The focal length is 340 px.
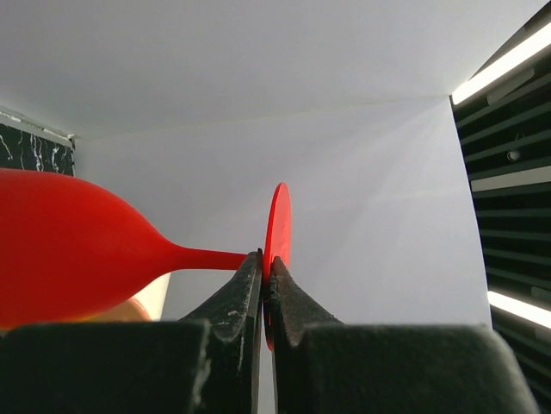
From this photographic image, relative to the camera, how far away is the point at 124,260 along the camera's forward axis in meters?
0.151

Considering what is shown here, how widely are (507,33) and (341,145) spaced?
0.378m

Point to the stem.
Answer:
(211, 256)

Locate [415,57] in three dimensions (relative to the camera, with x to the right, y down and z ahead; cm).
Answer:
(28.1, -29.2, 64.2)

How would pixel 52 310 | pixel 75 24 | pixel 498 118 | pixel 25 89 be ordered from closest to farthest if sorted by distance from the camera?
pixel 52 310, pixel 75 24, pixel 25 89, pixel 498 118

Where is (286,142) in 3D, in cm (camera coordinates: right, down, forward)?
(4.2, -16.6, 84.2)

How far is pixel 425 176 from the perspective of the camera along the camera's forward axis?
813mm

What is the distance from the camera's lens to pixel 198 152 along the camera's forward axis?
861 millimetres

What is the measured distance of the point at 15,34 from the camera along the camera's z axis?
17.00 inches

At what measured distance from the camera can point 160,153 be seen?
0.871m

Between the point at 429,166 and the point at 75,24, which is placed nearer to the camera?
the point at 75,24

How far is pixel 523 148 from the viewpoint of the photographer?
6.600 feet

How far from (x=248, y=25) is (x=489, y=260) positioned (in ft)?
8.307

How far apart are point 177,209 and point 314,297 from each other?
402mm

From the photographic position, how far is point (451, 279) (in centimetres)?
79.2

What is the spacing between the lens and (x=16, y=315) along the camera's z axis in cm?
14.2

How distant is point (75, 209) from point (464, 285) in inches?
33.96

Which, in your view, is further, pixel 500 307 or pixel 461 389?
pixel 500 307
